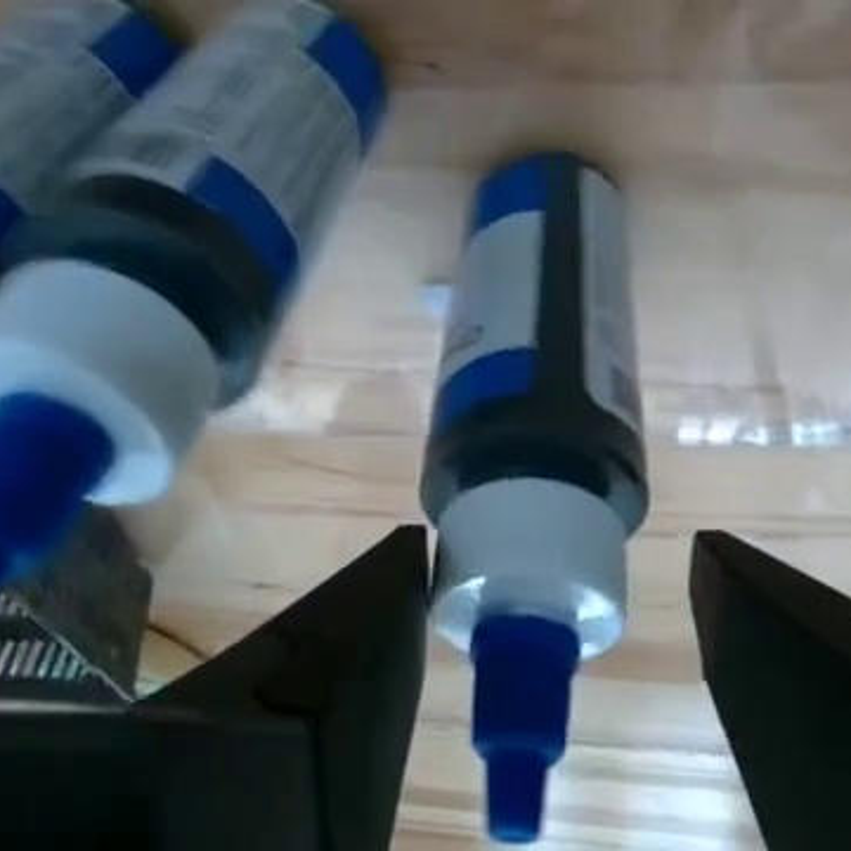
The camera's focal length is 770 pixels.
The estimated depth of the blue-capped bottle from the camera is 10.4 cm.
The breadth of the blue-capped bottle is about 3.2 cm.
